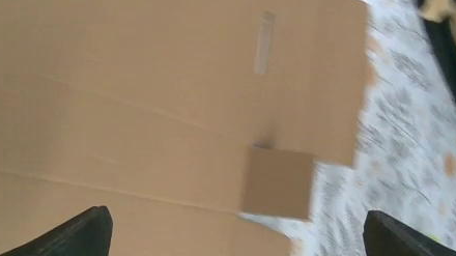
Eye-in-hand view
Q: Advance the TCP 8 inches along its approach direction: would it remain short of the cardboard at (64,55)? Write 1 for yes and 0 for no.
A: 0
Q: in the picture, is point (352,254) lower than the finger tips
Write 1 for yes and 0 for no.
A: 1
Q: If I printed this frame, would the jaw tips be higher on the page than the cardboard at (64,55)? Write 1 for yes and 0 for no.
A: 0
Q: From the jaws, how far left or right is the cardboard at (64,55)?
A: 11.0 centimetres left
